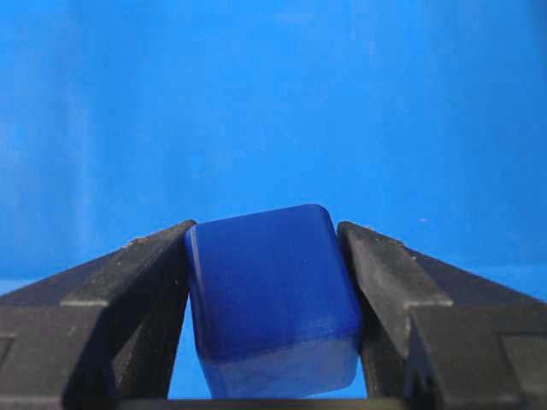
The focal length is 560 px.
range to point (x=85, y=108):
42.2 cm.
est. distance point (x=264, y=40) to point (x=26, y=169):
21.1 cm.
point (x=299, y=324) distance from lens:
11.5 cm.
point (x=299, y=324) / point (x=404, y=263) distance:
2.5 cm.
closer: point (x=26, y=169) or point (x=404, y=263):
Point (x=404, y=263).
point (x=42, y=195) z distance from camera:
39.7 cm.
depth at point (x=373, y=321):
12.7 cm.
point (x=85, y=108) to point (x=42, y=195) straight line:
7.5 cm.
